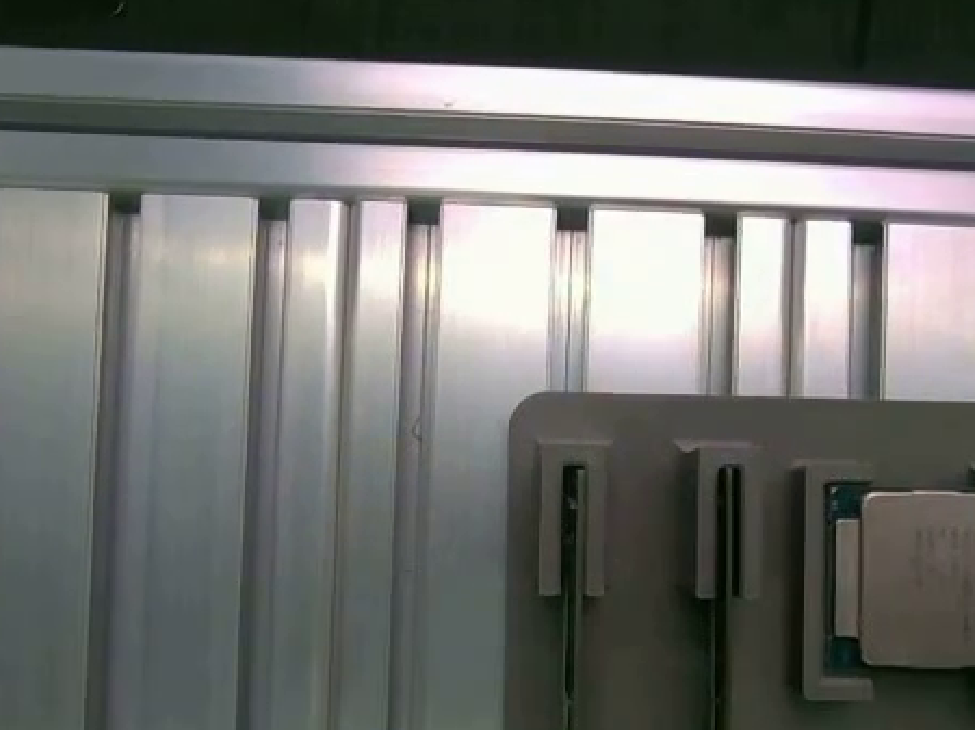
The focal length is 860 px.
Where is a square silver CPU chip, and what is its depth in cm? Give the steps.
Location: (937, 546)
Edges: (937, 492), (937, 668)
Size in the image = 668 - 492 = 176 px
Actual size: about 4.3 cm
Distance from the camera = focal length * actual size / size in the image = 860 * 4.3 / 176 = 21.0 cm
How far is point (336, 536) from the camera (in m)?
0.225
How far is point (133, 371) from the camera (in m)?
0.225
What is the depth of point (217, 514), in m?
0.224
